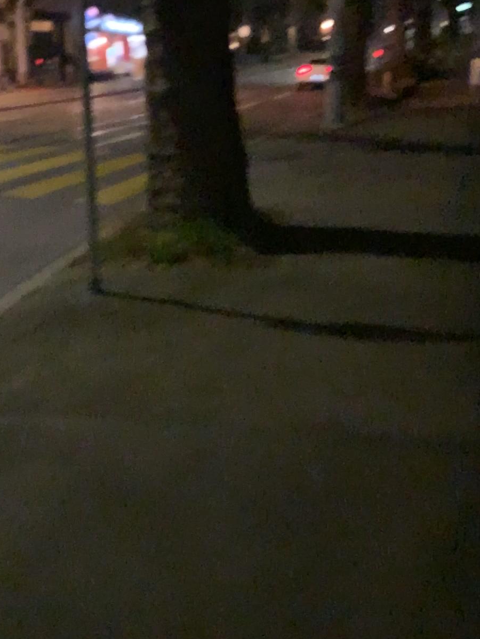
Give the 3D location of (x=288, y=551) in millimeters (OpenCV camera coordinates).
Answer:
(155, 754, 2884)

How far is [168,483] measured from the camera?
3.34 metres

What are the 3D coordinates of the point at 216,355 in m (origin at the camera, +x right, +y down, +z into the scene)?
(-0.13, 0.20, 4.78)

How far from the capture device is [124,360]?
187 inches

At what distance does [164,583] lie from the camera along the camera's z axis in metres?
2.73

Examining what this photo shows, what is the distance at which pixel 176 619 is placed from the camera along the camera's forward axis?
2.56 m

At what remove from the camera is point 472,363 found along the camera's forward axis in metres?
4.48

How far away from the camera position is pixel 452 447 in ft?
11.7

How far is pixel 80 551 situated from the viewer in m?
2.90

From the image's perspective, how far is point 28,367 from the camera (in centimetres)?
466

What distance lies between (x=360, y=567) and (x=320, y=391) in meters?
1.50

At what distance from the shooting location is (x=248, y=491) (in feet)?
10.7

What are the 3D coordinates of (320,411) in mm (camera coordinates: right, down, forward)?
(364, 418, 3988)
